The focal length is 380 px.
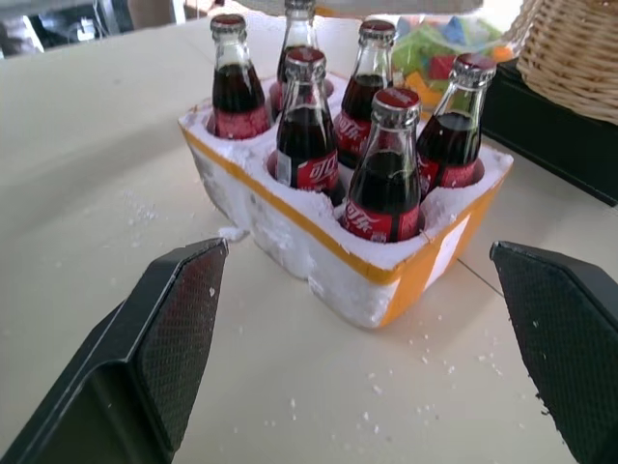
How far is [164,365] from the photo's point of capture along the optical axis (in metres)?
0.065

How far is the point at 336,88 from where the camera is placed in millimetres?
364

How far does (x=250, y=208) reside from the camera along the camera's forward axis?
319 millimetres

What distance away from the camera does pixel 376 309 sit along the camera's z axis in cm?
26.9

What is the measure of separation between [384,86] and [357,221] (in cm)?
12.5

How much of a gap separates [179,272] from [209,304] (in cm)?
1.7

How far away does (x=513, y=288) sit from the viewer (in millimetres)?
92

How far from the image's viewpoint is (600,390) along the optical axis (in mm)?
64

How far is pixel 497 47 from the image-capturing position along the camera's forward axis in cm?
47.0

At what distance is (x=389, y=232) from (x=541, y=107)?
0.316m

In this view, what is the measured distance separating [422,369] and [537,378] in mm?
226

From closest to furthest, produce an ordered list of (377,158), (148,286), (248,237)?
1. (148,286)
2. (377,158)
3. (248,237)

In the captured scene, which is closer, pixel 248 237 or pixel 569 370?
pixel 569 370

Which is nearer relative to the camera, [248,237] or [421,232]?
[421,232]

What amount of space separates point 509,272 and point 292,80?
20.3 centimetres

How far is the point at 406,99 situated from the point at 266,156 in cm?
12.8

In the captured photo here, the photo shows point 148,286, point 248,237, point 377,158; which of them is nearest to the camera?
point 148,286

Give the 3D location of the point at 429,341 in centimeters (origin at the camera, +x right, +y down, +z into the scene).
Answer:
(10.0, 8.9, 30.5)

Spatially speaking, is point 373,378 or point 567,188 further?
point 567,188

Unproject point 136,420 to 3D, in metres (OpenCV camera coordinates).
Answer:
(-0.027, 0.031, 0.062)

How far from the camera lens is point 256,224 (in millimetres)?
330

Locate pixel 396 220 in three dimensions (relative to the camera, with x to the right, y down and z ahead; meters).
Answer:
(0.059, -0.007, 0.243)

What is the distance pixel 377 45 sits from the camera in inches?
11.19
